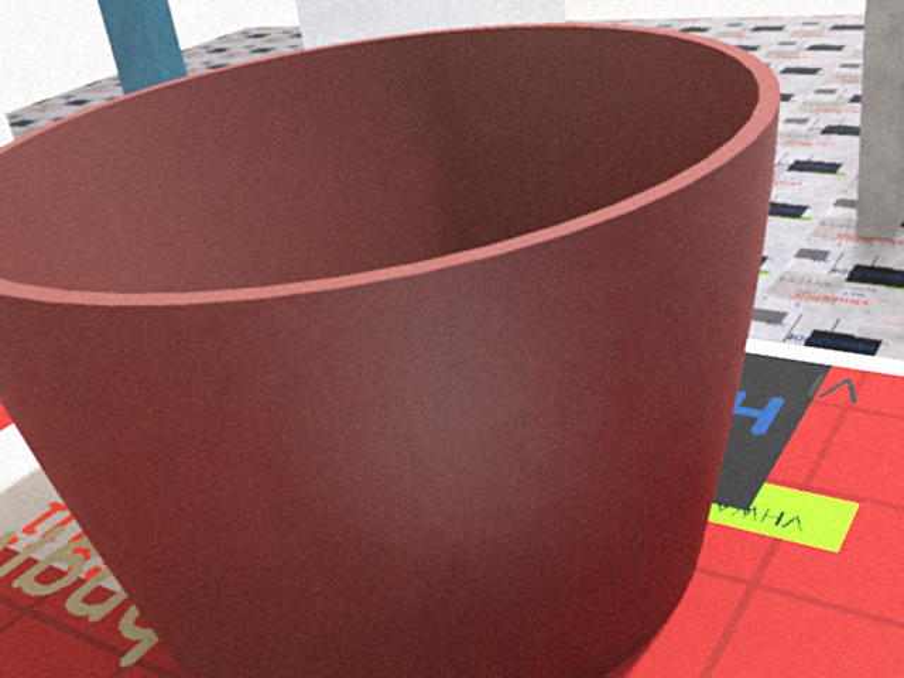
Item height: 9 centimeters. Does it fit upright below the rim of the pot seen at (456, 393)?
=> Yes.
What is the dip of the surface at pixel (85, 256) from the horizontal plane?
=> Roughly 82 degrees.
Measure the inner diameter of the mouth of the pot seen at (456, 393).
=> Roughly 21 centimeters.
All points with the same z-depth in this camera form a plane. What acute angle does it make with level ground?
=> Roughly 63 degrees.
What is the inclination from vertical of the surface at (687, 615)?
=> Roughly 90 degrees.
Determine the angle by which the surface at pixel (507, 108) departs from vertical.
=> Roughly 7 degrees.
